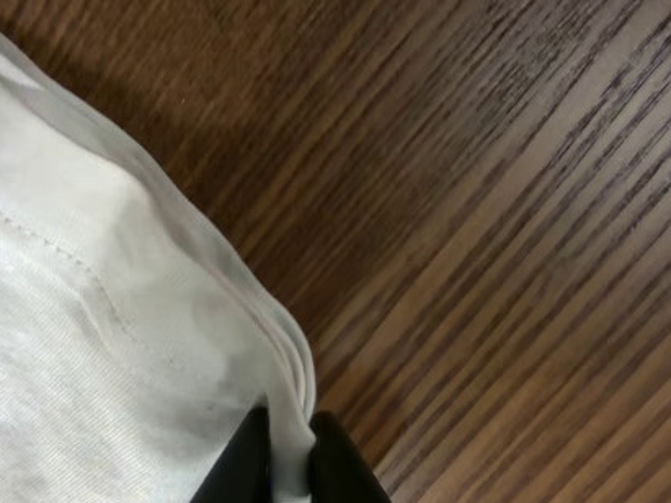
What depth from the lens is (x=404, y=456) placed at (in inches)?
4.48

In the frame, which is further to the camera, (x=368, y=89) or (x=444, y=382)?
(x=444, y=382)

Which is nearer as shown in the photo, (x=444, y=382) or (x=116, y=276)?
(x=116, y=276)

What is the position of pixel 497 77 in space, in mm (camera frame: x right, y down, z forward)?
(27, -30, 92)

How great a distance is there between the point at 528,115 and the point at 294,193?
0.04 metres

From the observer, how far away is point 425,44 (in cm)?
8.8

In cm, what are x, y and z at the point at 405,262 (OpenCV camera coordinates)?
(1.3, 0.2, 10.0)

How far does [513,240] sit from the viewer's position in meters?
0.10

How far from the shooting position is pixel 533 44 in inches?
3.57

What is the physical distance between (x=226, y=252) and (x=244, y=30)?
0.04 metres

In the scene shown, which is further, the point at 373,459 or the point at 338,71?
the point at 373,459

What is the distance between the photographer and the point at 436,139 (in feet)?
0.31

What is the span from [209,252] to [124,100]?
29 mm

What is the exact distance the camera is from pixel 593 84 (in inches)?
3.71

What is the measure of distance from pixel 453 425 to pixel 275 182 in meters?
0.06

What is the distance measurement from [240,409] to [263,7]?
69mm

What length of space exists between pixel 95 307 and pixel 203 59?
0.05m

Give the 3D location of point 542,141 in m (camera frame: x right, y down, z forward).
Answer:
(0.036, -0.020, 0.096)

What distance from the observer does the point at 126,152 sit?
0.278 feet

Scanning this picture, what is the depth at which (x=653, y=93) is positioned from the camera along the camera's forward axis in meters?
0.10

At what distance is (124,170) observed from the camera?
83mm
